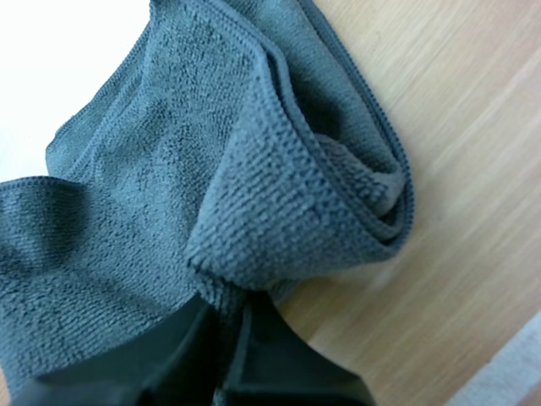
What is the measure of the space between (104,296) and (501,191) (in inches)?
6.26

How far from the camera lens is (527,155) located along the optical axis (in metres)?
0.106

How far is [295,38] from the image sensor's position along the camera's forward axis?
13.5cm

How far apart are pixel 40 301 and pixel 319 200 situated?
4.98 inches

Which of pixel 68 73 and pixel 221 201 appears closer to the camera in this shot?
pixel 221 201

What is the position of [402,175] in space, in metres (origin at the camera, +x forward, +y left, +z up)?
(0.114, -0.045, 0.011)

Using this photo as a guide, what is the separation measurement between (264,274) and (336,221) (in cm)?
2.8

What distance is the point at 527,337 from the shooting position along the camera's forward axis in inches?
3.85

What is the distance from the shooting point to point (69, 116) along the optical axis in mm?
243

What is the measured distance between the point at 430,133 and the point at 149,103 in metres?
0.127

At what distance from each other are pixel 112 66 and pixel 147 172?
0.400 ft

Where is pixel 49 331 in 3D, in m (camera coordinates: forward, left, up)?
(0.128, 0.089, -0.050)

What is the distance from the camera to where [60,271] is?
0.155 metres

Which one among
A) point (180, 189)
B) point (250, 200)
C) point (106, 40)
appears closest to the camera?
point (250, 200)

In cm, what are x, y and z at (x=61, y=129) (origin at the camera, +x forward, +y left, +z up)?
(19.5, 12.8, 4.6)

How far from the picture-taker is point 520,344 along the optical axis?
9.8 centimetres

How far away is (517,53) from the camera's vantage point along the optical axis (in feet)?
0.368

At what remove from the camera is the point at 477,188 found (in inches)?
4.36

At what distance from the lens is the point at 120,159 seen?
0.165 meters

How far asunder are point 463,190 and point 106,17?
0.269m

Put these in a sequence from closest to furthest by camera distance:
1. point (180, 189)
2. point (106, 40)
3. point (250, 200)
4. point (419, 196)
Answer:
point (250, 200) < point (419, 196) < point (180, 189) < point (106, 40)

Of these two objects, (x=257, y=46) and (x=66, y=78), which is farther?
(x=66, y=78)

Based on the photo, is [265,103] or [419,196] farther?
[419,196]
